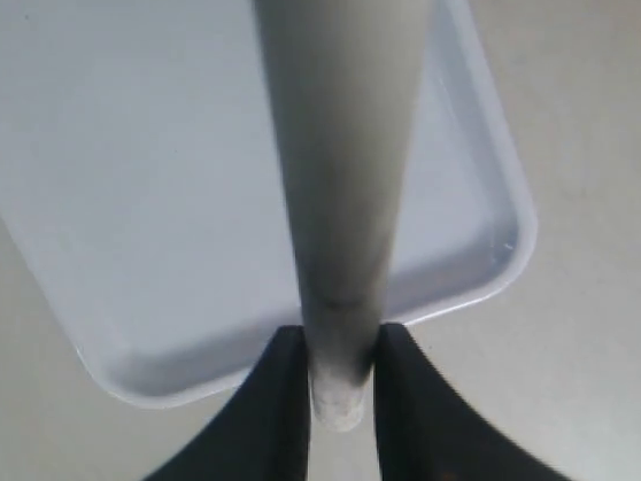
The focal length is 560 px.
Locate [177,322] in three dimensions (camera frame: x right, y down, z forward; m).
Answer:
(-0.061, 0.035, 0.246)

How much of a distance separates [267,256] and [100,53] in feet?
0.329

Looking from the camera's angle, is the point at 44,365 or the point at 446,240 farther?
the point at 44,365

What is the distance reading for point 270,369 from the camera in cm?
9.7

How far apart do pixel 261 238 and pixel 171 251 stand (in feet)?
0.124

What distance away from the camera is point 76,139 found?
22.3cm

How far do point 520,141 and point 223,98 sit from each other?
0.379ft

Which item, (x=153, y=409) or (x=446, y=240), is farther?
(x=153, y=409)

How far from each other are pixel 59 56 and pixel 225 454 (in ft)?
0.621

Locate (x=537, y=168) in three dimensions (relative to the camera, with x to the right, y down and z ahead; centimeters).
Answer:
(8.5, -2.8, 21.9)

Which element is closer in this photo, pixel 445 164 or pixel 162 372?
pixel 445 164

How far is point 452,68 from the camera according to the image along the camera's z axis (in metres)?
0.206

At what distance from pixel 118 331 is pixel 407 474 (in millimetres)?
196

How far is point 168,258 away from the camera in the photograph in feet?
0.778

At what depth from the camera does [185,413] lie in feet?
0.860

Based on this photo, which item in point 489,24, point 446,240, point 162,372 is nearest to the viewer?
point 489,24

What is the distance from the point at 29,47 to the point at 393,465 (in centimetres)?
20.1

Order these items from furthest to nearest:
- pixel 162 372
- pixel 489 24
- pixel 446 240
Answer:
pixel 162 372 > pixel 446 240 > pixel 489 24

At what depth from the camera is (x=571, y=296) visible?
236mm

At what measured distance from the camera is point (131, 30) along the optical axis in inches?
8.21

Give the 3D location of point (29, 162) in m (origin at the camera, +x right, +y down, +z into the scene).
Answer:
(-0.115, -0.031, 0.227)

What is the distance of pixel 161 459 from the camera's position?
0.271 metres

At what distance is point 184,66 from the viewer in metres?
0.212
